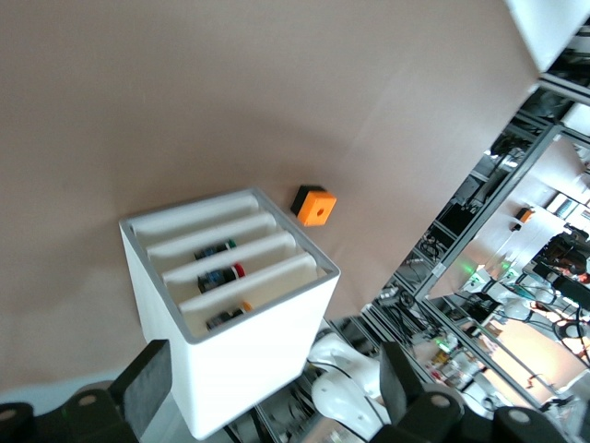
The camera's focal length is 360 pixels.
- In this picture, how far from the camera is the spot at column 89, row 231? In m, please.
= 0.615
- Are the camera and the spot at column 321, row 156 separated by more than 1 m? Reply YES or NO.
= NO
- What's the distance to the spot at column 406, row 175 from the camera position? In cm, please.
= 115.7
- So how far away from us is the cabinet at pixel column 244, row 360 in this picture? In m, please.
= 0.591
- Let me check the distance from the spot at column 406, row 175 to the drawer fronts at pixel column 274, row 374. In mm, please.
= 753
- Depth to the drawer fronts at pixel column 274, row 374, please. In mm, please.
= 709
